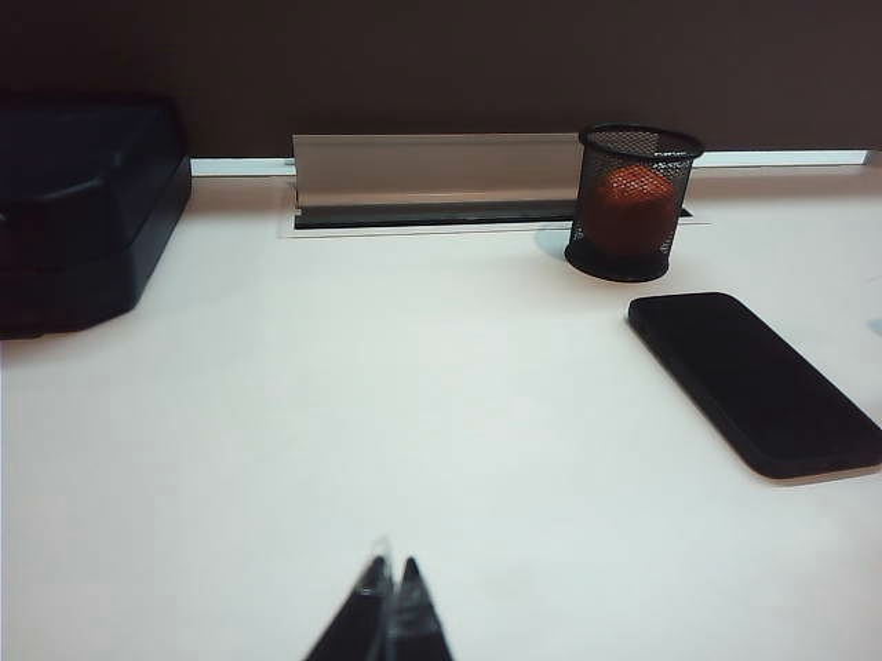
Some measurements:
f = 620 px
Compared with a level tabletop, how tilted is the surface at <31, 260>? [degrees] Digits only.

87

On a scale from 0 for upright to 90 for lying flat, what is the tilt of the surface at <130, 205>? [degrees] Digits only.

1

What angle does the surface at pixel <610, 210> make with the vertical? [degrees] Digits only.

3

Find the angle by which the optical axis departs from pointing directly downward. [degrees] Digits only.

57

